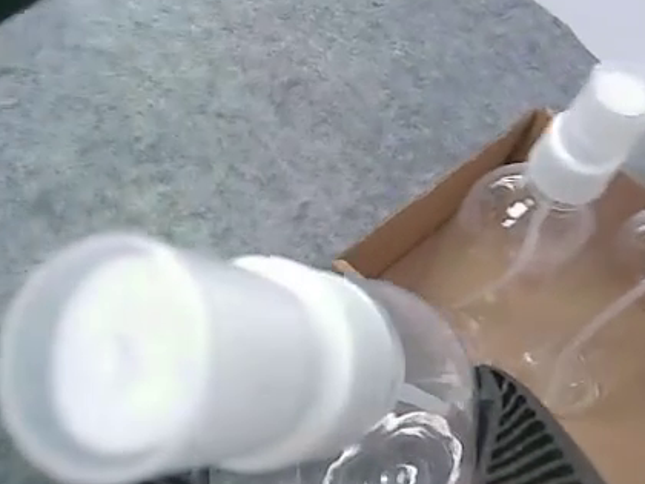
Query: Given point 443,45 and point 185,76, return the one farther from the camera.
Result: point 443,45
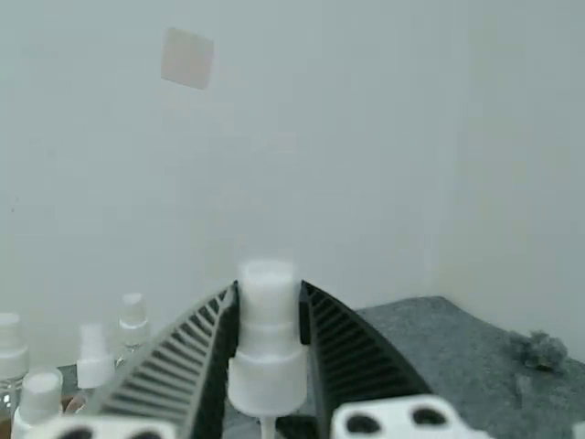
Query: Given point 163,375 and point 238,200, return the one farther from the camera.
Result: point 238,200
